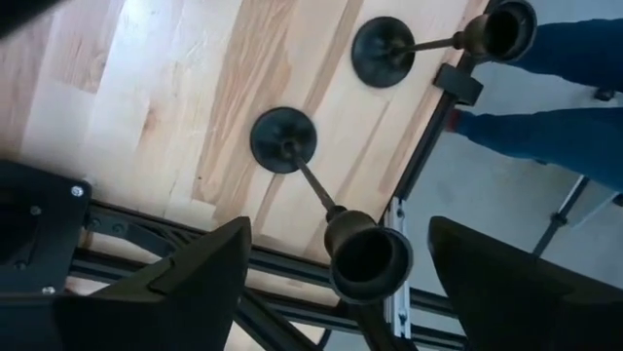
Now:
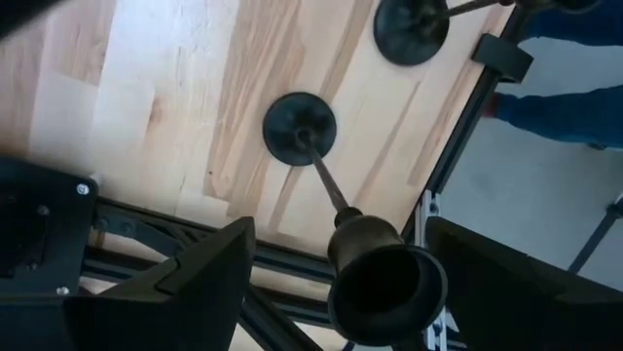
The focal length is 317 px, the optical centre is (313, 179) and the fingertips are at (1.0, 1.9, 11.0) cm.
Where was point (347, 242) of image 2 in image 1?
[340, 229]
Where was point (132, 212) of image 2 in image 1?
[124, 213]
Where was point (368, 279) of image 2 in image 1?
[358, 255]
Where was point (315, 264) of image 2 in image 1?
[296, 264]
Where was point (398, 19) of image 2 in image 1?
[373, 47]
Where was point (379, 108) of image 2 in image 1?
[354, 123]
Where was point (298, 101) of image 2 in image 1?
[283, 115]
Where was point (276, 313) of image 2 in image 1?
[272, 313]
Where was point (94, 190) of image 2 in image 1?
[88, 192]
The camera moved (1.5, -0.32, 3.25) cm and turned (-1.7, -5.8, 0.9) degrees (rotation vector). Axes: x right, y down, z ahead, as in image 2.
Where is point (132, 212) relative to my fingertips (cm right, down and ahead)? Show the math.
In image 1: (124, 213)
Lens distortion: small
Corrected for the turn = (124, 213) rotated by (1.7, 5.8, -0.9) degrees = (166, 205)
Shift in x = 166 - 132 = 34 px
Pixels from centre = 166 - 313 = -147 px
Depth = (focal length × move right - pixels from centre × move ahead) / shift = (317 × 1.5 - (-147) × 3.25) / 34 = (475.5 - (-477.75)) / 34 = 953.25 / 34 = 28.0 cm
Right of the camera ≈ -16.1 cm
Down from the camera ≈ 2.9 cm
From the fingertips = (right, down, depth) - fingertips = (-16.1, 2.9, 28.0) - (1.0, 1.9, 11.0) = (-17.1, 1.0, 17.0) cm
Between the fingers? no
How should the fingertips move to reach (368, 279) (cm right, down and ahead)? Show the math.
In image 1: (358, 255)
Lens distortion: small
Corrected for the turn = (358, 255) rotated by (1.7, 5.8, -0.9) degrees = (392, 246)
Shift in y = 246 - 279 = -33 px
Pixels from centre = 246 - 179 = 67 px
Depth = (focal length × move down - pixels from centre × move ahead) / shift = (317 × (-0.32) - 67 × 3.25) / (-33) = (-101.44 - 217.75) / (-33) = -319.19 / (-33) = 9.7 cm
Right of the camera = (x - centre x) × depth / focal length = (368 - 313) × 9.7 / 317 = 1.7 cm
Down from the camera = (y - centre y) × depth / focal length = (279 - 179) × 9.7 / 317 = 3.1 cm
From the fingertips = (right, down, depth) - fingertips = (1.7, 3.1, 9.7) - (1.0, 1.9, 11.0) = (0.7, 1.2, -1.3) cm
Between the fingers? yes
